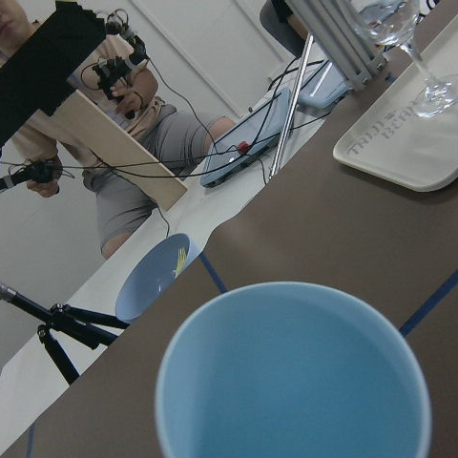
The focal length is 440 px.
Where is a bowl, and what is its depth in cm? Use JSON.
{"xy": [157, 269], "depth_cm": 88.5}
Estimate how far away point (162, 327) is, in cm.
64.7
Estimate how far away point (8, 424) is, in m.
1.06
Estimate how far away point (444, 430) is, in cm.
30.0
